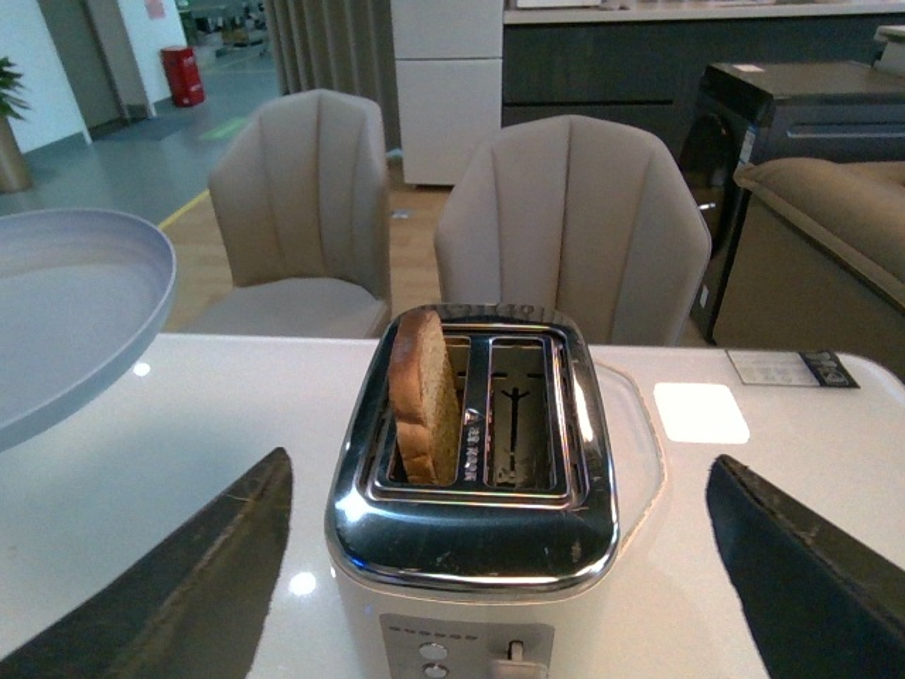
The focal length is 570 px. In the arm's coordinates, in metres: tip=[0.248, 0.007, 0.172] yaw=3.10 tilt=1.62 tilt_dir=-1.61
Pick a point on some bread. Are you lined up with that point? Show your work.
Bread: pixel (422, 398)
Going straight down, the gripper lands: below the picture
Error right in the picture ≈ -0.030 m
Error up in the picture ≈ 0.197 m
Picture right, in the arm's axes = (cos(yaw), sin(yaw)) = (cos(3.10), sin(3.10)) = (-0.999, 0.042)
Picture up, in the arm's axes = (-sin(yaw), cos(yaw)) = (-0.042, -0.999)
Move = error right × picture right + error up × picture up = -0.030 × (-0.999, 0.042) + 0.197 × (-0.042, -0.999) = (0.022, -0.198) m
Goal = tip + move = (0.248, 0.007) + (0.022, -0.198) = (0.270, -0.191) m
Length of the move = √(0.022² + (-0.198)²) = 0.199 m
Lined up (within 0.02 m)? 0.199 ≥ 0.02, so no
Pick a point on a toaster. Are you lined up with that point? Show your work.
Toaster: pixel (474, 567)
Going straight down, the gripper lands: below the picture
Error right in the picture ≈ -0.002 m
Error up in the picture ≈ 0.107 m
Picture right, in the arm's axes = (cos(yaw), sin(yaw)) = (cos(3.10), sin(3.10)) = (-0.999, 0.042)
Picture up, in the arm's axes = (-sin(yaw), cos(yaw)) = (-0.042, -0.999)
Move = error right × picture right + error up × picture up = -0.002 × (-0.999, 0.042) + 0.107 × (-0.042, -0.999) = (-0.002, -0.107) m
Goal = tip + move = (0.248, 0.007) + (-0.002, -0.107) = (0.246, -0.100) m
Length of the move = √((-0.002)² + (-0.107)²) = 0.107 m
Lined up (within 0.02 m)? 0.107 ≥ 0.02, so no
